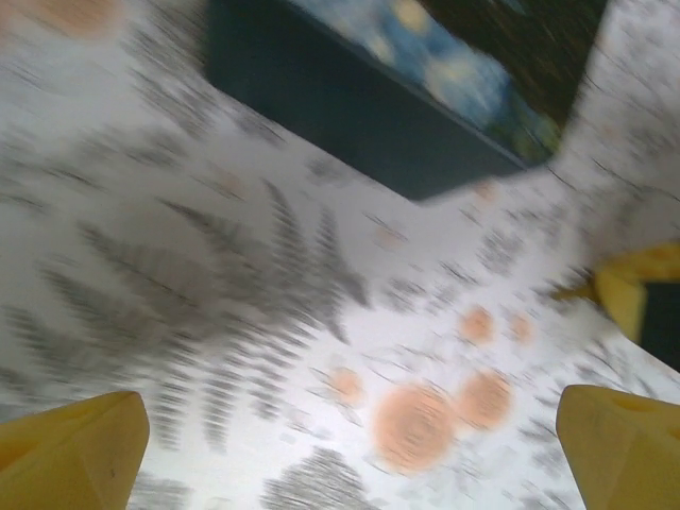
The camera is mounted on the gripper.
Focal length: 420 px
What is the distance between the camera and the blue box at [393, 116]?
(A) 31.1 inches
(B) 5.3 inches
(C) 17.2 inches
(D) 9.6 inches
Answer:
B
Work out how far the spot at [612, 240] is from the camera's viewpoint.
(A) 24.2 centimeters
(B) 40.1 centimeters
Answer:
A
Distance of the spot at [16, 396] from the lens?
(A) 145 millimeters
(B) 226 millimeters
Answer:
A
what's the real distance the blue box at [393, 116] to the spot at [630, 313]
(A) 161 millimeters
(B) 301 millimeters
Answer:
A
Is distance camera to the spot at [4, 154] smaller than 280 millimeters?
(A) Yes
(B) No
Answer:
A
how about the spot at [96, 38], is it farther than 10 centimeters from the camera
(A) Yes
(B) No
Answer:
A
